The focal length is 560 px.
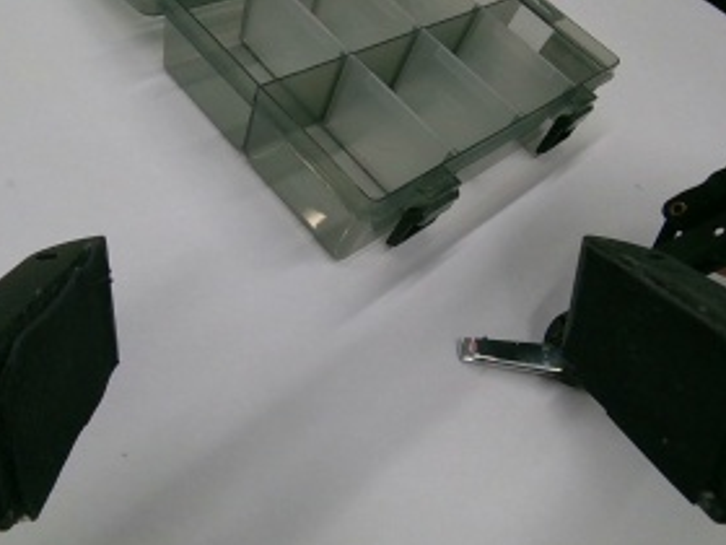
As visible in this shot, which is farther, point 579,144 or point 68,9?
point 579,144

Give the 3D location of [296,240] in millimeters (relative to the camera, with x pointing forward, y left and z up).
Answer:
(227, 27, 13)

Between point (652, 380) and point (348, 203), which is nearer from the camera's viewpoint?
point (652, 380)

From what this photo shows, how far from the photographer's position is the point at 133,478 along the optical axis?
0.161m

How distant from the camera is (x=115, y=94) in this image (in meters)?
0.234

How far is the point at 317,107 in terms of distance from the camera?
0.250 meters

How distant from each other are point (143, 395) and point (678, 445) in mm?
147

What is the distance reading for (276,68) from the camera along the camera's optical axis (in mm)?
269

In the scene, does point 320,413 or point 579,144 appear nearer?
point 320,413

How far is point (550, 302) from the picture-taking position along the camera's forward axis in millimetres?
258

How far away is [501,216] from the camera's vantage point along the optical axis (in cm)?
27.6

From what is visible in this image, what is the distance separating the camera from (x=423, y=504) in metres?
0.189

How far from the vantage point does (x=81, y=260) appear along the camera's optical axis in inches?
3.42

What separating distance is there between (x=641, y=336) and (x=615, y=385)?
0.011m

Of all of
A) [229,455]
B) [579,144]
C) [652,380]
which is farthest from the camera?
[579,144]

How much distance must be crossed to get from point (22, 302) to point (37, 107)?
183mm

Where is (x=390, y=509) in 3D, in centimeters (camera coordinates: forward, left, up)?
(18.4, -0.8, -7.7)

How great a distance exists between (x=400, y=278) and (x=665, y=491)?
0.421 feet

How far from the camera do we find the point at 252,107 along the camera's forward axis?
0.690ft

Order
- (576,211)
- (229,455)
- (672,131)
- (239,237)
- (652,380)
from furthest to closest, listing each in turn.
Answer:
(672,131)
(576,211)
(239,237)
(229,455)
(652,380)

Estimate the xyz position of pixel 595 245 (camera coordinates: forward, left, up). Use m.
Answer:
(0.098, -0.038, 0.005)

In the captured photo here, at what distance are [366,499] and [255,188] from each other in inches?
5.07

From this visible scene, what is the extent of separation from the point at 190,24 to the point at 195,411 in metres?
0.147
